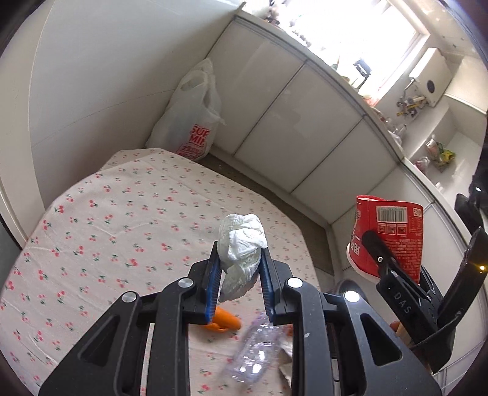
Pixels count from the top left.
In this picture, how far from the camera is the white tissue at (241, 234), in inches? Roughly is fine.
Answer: Looks like 4 in.
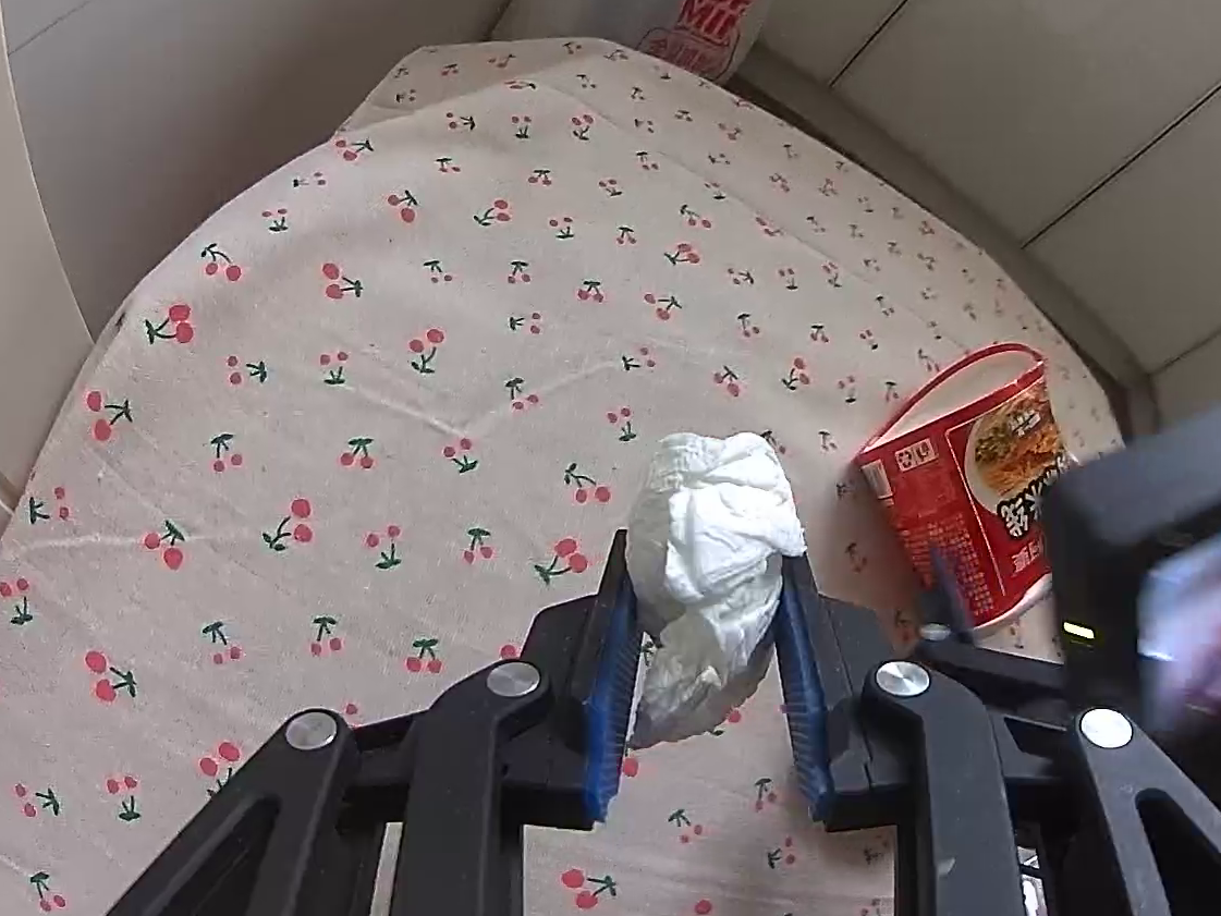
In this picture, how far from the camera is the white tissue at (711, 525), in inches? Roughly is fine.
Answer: Looks like 4 in.
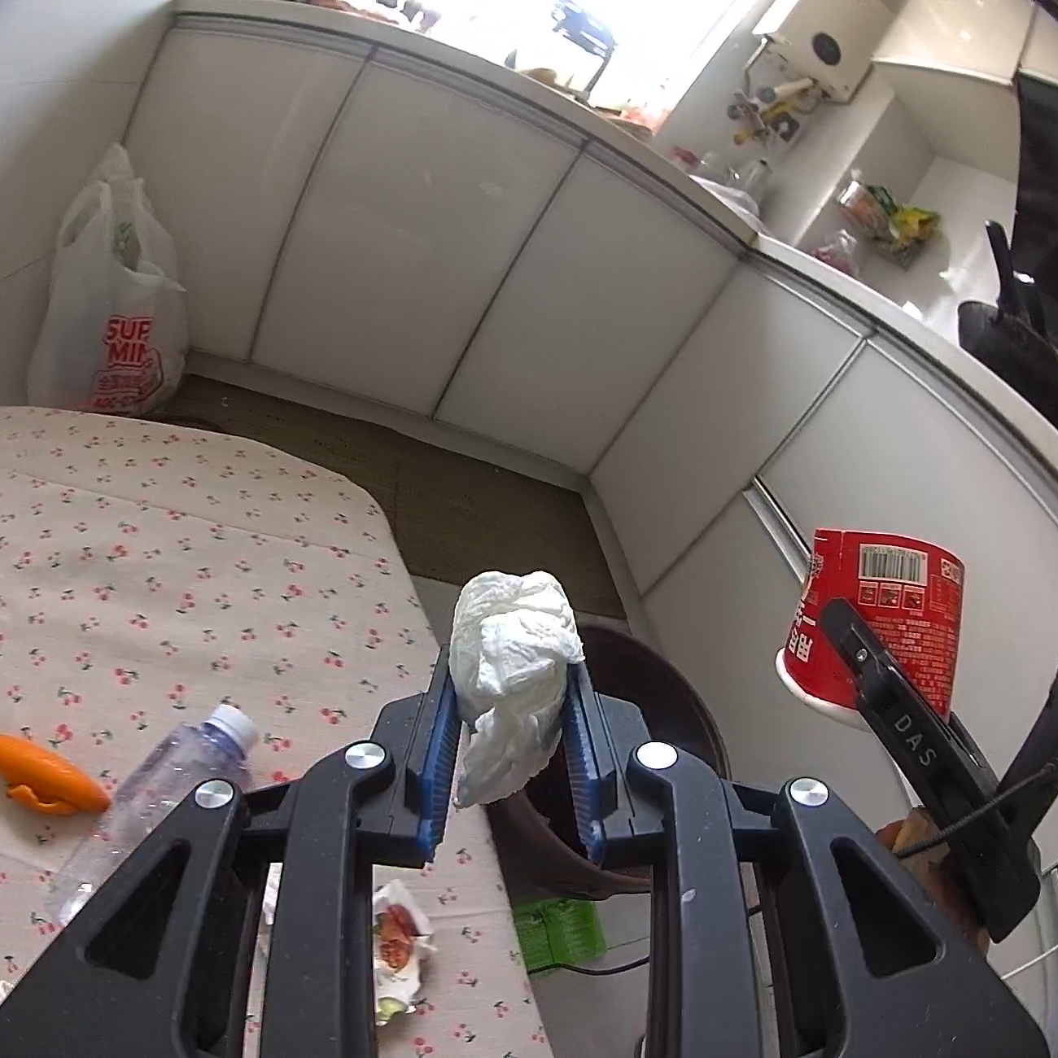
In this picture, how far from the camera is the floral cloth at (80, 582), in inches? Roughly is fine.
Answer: Looks like 11 in.
